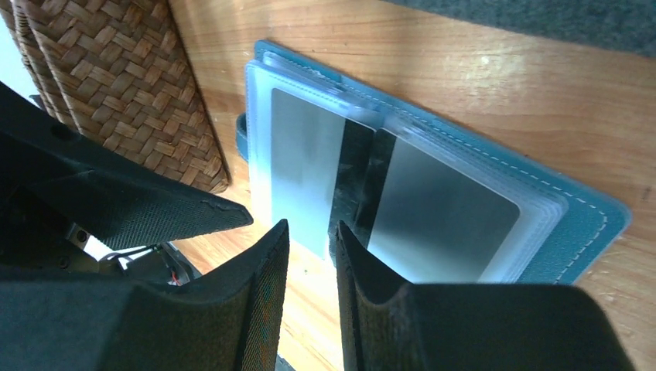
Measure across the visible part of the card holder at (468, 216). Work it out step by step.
Actual size ≈ 14.5 cm
Edge pixels: (247, 127), (579, 274)
Size in the image = √((579 − 247)² + (274 − 127)²) = 363 px
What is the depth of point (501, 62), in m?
0.092
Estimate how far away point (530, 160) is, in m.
0.093
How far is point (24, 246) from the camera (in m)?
0.128
